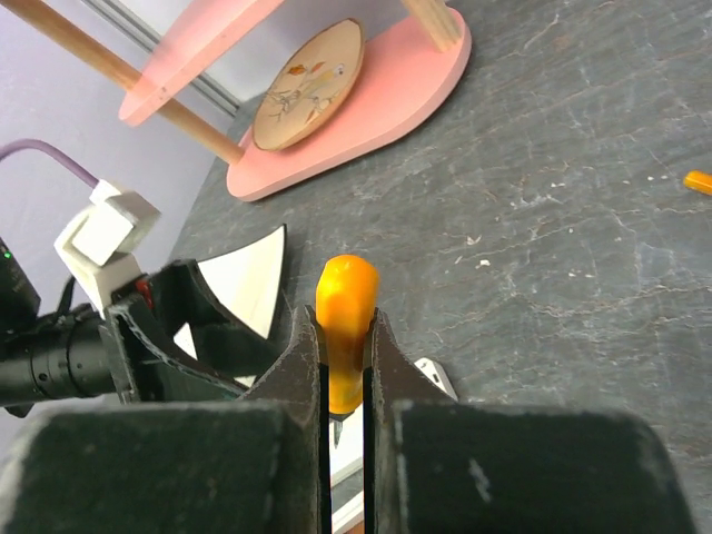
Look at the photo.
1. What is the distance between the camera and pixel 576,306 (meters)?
0.268 m
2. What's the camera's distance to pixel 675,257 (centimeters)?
24.4 cm
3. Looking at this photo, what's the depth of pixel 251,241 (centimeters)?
57.5 cm
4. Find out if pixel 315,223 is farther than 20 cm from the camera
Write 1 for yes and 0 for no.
1
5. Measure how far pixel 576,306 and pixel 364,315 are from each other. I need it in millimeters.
199 mm
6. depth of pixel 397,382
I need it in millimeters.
93 mm
